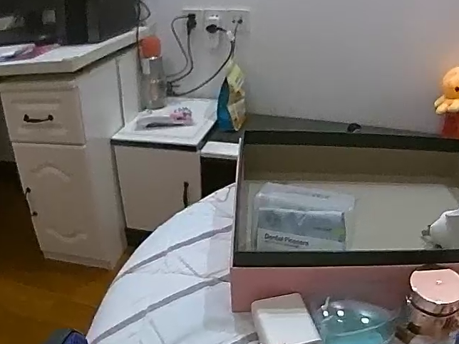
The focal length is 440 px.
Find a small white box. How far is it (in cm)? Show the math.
Location: (284, 321)
Endpoints: (259, 335), (313, 321)
Size in pixels = √((313 - 259)² + (335 - 321)²) = 56 px
True size ≈ 4.0 cm
Depth = focal length × true size / size in pixels = 440 × 4.0 / 56 = 31.4 cm
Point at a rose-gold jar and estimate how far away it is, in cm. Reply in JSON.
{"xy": [434, 299], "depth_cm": 29.0}
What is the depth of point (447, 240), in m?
0.388
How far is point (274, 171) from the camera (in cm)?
52.5
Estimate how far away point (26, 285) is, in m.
1.334
